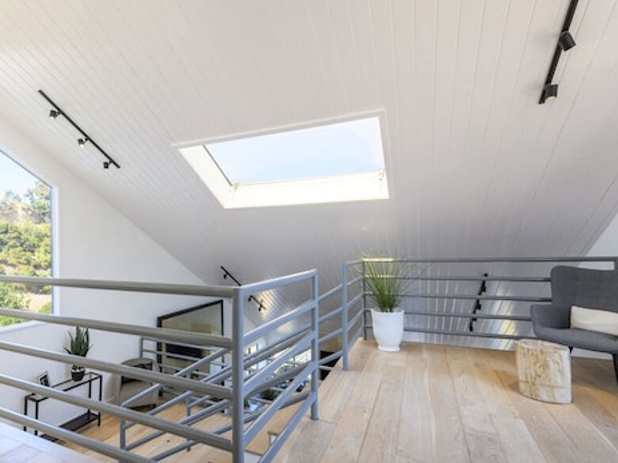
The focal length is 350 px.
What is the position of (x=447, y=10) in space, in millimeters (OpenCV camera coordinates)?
(728, -1196, 2097)

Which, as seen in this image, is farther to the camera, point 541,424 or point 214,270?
point 214,270

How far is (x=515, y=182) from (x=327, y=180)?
5.65 feet

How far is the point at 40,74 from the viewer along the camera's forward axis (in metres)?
2.74

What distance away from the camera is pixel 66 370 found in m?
3.61

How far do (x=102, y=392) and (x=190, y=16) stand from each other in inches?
162

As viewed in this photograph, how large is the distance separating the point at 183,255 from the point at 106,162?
2172 millimetres

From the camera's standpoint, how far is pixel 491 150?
118 inches

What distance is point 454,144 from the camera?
299 centimetres

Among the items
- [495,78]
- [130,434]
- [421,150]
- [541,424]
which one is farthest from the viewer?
[130,434]

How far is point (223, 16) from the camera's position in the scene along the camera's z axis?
7.20ft

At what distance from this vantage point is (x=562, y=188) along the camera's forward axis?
3.34 meters

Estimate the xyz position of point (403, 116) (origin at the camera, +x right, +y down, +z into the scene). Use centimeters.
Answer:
(68, -85, 279)

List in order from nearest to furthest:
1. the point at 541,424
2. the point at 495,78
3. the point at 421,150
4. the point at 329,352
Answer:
the point at 541,424
the point at 495,78
the point at 421,150
the point at 329,352

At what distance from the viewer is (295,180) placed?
13.5ft

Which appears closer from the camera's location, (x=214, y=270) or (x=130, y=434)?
(x=130, y=434)

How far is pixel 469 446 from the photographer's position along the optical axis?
1811mm

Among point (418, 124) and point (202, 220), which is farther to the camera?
point (202, 220)

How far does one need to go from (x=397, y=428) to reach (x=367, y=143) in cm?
249

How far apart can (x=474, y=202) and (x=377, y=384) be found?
2013mm

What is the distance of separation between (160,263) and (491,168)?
445cm

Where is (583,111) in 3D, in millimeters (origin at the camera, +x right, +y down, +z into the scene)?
(1798, -789, 2664)

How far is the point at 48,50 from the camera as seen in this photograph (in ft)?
8.24
